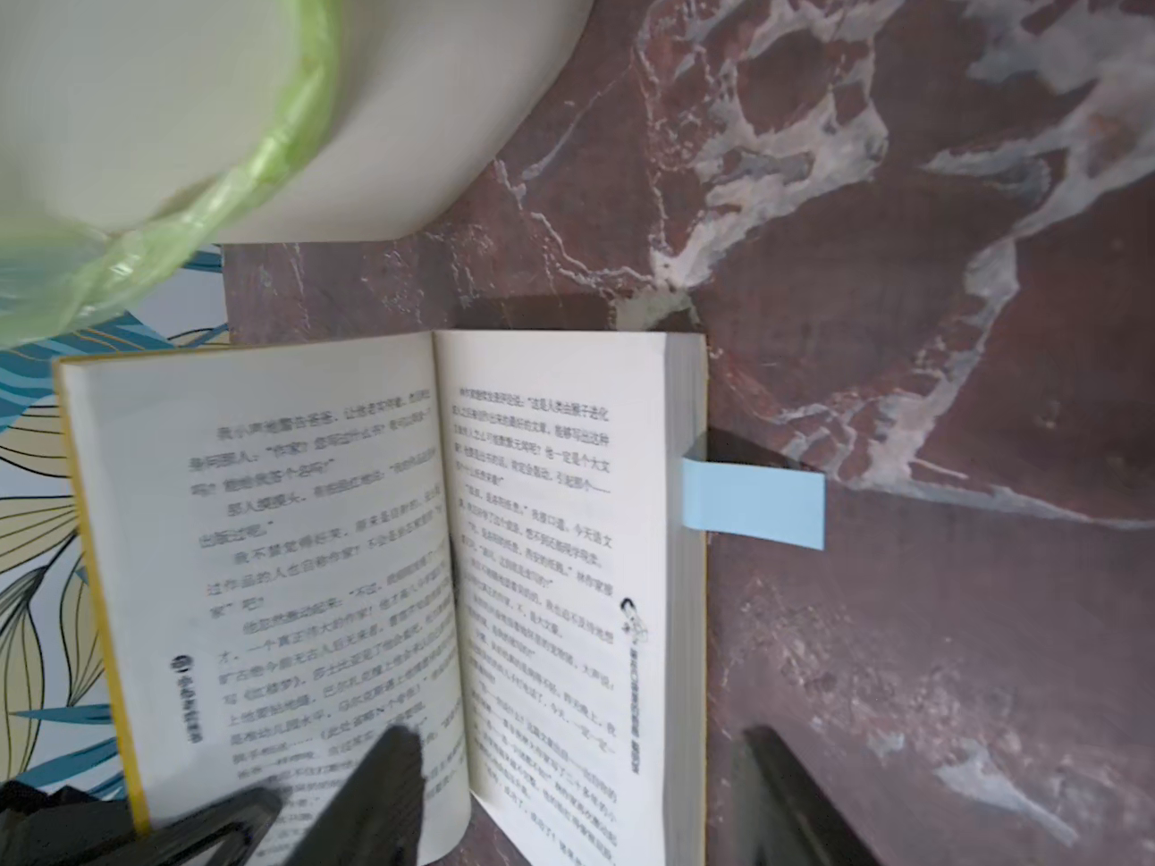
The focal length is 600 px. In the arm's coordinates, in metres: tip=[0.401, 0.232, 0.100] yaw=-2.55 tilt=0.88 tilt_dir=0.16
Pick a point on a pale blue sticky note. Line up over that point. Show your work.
Pale blue sticky note: pixel (753, 502)
Going straight down, the gripper lands at: (834, 592)
Error right in the picture ≈ -0.023 m
Error up in the picture ≈ 0.018 m
Picture right, in the arm's axes = (cos(yaw), sin(yaw)) = (cos(-2.55), sin(-2.55)) = (-0.830, -0.558)
Picture up, in the arm's axes = (-sin(yaw), cos(yaw)) = (0.558, -0.830)
Move = error right × picture right + error up × picture up = -0.023 × (-0.830, -0.558) + 0.018 × (0.558, -0.830) = (0.029, -0.002) m
Goal = tip + move = (0.401, 0.232) + (0.029, -0.002) = (0.430, 0.230) m
Length of the move = √(0.029² + (-0.002)²) = 0.029 m
Lined up before moving (within 0.02 m)? 0.029 ≥ 0.02, so no
